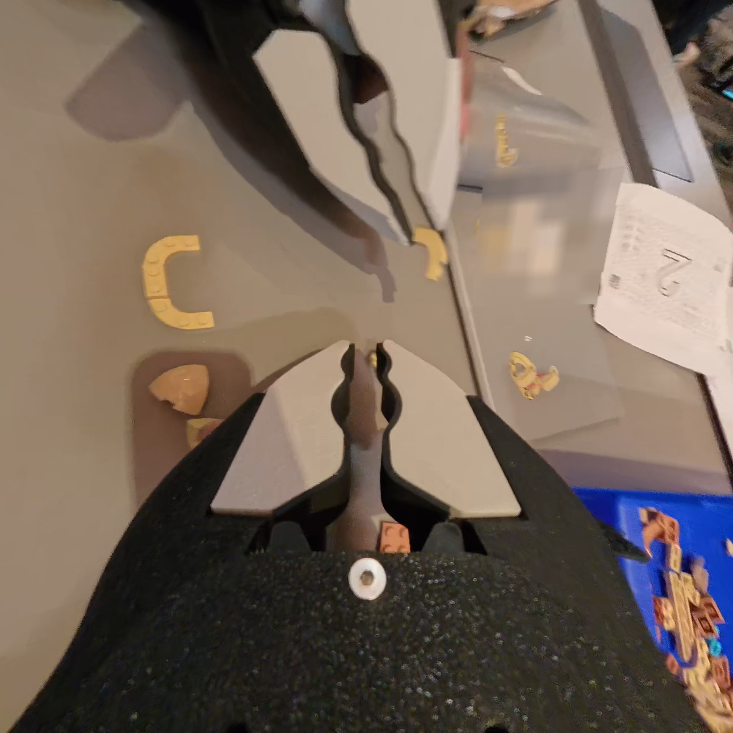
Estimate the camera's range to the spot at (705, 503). The spot at (705, 503) sits about 12.1 centimeters away.
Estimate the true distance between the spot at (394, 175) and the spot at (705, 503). 23.5 centimeters or so.
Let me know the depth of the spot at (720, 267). Looks like 29.4 centimeters.
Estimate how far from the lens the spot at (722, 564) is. 22.4 centimeters, roughly.
